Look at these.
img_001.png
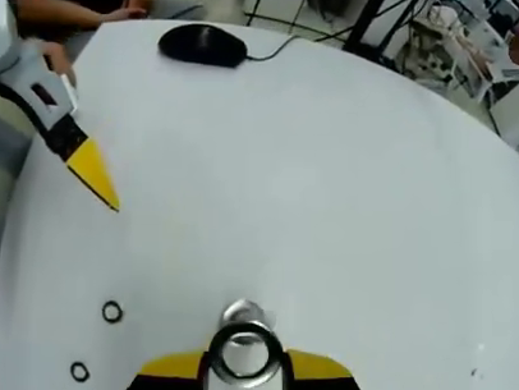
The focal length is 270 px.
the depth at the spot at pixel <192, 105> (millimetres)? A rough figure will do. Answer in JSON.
{"estimate_mm": 275}
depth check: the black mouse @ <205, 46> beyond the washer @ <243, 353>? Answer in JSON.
{"estimate": true}
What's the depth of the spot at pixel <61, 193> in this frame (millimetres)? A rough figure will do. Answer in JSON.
{"estimate_mm": 208}
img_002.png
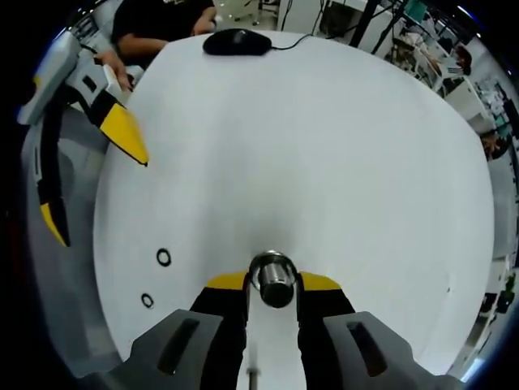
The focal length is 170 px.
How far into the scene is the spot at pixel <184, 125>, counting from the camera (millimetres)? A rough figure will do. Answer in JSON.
{"estimate_mm": 169}
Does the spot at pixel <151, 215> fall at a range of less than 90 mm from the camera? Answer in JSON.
{"estimate": false}
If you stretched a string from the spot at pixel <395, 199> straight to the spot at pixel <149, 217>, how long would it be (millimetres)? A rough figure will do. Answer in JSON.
{"estimate_mm": 274}
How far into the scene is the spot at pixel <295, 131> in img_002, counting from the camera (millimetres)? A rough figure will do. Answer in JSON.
{"estimate_mm": 170}
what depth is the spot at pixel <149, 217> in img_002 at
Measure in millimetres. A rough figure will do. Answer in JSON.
{"estimate_mm": 150}
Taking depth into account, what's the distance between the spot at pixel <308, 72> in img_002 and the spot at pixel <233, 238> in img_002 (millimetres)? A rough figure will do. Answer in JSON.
{"estimate_mm": 231}
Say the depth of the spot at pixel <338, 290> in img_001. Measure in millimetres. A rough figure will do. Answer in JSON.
{"estimate_mm": 230}
